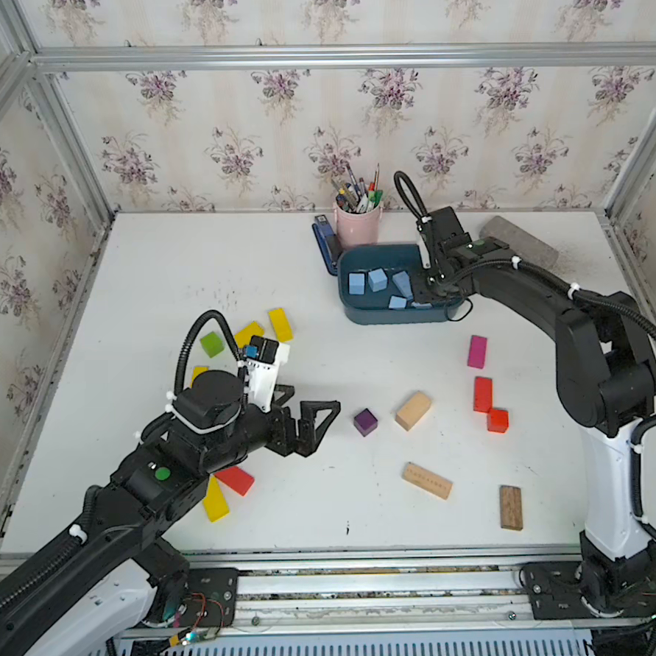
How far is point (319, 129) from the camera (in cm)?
111.2
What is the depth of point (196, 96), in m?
1.047
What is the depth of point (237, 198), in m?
1.229
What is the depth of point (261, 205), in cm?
125.0
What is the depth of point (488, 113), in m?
1.092
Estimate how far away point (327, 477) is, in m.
0.860
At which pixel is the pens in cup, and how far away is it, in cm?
(356, 198), 112.5 cm
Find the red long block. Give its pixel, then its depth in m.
(482, 385), 0.953 m
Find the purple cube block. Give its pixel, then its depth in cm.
(364, 421), 89.0 cm
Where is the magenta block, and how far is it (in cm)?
(477, 347), 99.4 cm
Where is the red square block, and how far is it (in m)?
(498, 420), 0.902 m
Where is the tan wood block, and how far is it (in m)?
(420, 402), 0.919 m
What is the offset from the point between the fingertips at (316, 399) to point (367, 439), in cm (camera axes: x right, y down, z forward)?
7.7, 9.8, 12.2
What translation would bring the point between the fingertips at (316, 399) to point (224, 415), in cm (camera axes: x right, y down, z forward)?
-9.0, -2.8, -18.2
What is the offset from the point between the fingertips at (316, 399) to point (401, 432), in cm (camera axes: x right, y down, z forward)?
13.6, 8.9, 13.2
